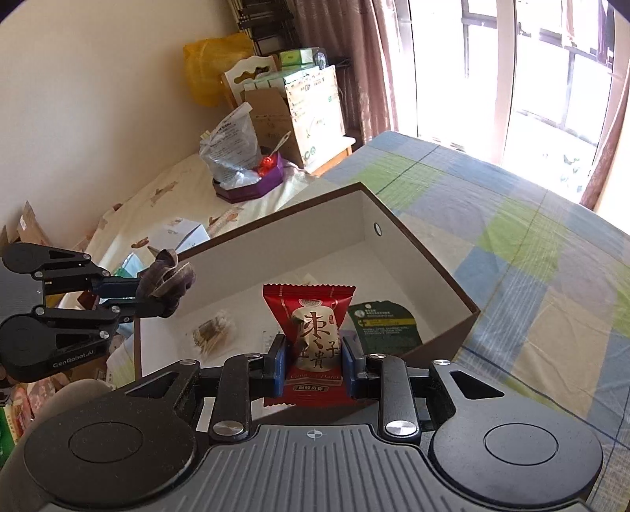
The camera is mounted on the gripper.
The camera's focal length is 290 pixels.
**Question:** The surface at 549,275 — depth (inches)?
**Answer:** 14.6 inches

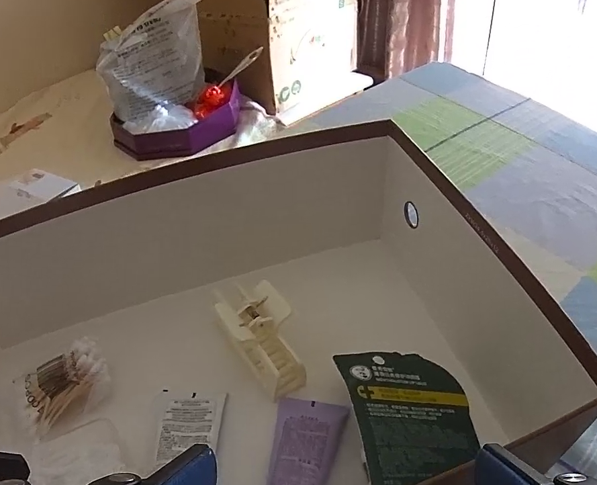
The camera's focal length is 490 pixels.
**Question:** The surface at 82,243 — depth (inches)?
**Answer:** 13.1 inches

